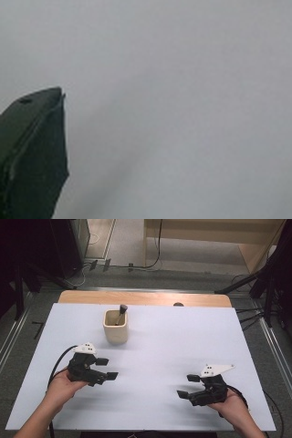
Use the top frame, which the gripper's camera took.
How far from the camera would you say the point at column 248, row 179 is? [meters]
Approx. 0.185 meters.
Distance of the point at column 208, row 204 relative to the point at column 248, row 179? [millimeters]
Approx. 25 millimeters.
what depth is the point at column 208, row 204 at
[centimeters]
Approx. 17.3 centimeters.
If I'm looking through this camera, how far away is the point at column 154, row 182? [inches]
Approx. 6.7 inches.
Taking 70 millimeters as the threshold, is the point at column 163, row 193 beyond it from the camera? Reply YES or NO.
YES.
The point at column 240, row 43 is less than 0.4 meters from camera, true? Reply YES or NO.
YES.
